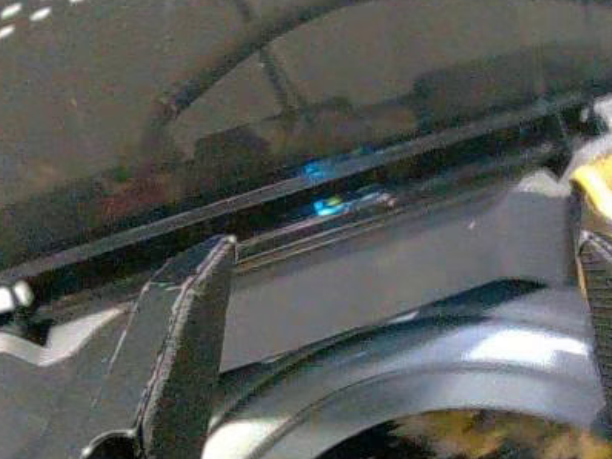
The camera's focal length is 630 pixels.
- estimated 3D distance, the point at (342, 258) to the point at (242, 191): 6.4cm
- the point at (342, 258) camera depth: 33.7cm
- camera range to the point at (94, 433): 7.0cm
- distance camera to the point at (432, 249): 34.1cm
- estimated depth of the point at (242, 191): 33.4cm
- spatial distance the point at (403, 166) to the point at (432, 249): 4.8cm
- the point at (403, 166) camera range: 33.6cm
